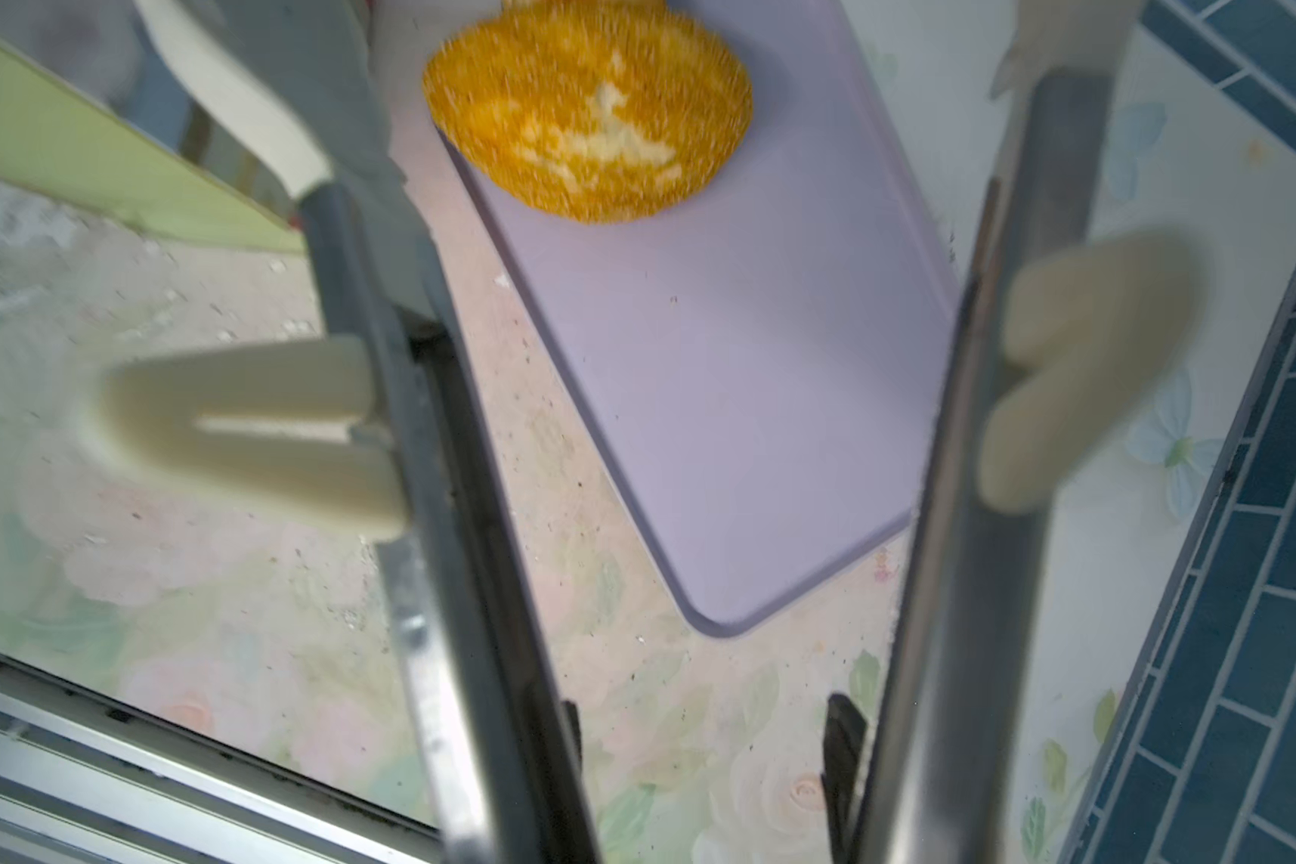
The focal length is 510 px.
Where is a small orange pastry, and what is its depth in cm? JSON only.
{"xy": [592, 100], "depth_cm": 25.1}
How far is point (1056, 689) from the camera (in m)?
0.391
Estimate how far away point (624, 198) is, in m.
0.281
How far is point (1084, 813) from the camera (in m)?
0.399
